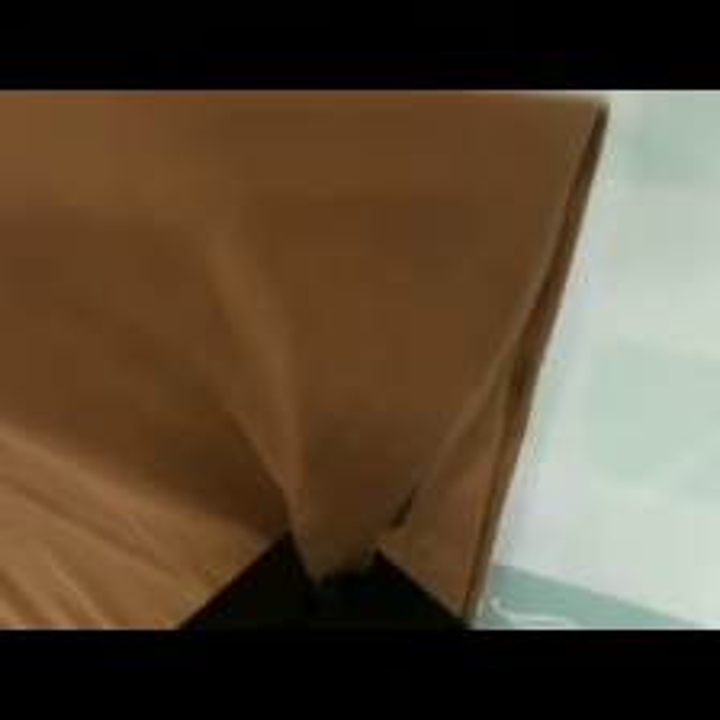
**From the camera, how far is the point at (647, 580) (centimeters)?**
Roughly 21.7 centimeters from the viewpoint.

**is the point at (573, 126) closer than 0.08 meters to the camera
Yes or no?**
No.

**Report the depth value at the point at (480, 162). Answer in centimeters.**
I'd say 18.6 centimeters.

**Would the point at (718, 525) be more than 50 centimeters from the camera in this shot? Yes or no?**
No.

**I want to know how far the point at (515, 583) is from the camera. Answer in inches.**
Depth: 9.5 inches.

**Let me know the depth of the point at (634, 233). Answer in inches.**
Maybe 7.0 inches.

